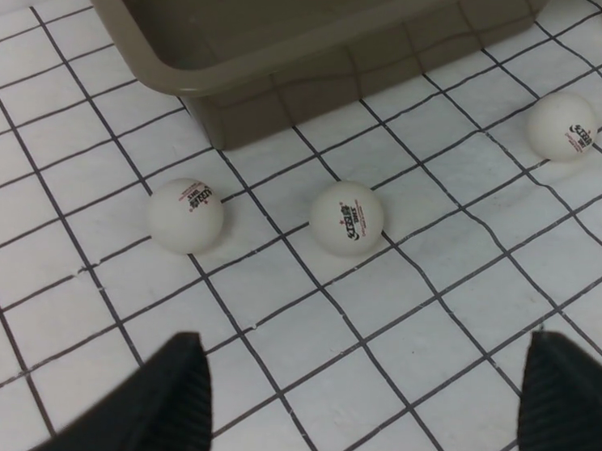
The ball at <187, 210> is approximately 39 millimetres in width.
Measured from the camera, the ball at <187, 210> is 373 millimetres away.
